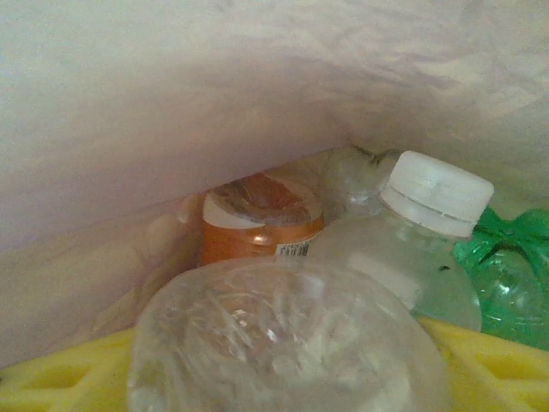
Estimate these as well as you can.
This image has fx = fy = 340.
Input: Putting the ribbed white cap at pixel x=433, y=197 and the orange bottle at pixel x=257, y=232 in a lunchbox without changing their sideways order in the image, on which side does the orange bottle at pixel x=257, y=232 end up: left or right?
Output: left
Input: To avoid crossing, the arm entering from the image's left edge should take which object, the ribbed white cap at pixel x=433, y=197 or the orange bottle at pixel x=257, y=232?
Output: the orange bottle
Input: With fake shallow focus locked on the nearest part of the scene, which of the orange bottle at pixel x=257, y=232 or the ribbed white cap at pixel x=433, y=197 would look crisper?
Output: the ribbed white cap
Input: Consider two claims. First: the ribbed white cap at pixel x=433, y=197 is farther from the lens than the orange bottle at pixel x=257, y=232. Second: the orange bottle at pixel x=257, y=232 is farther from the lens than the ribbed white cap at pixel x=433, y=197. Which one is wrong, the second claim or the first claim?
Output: the first claim
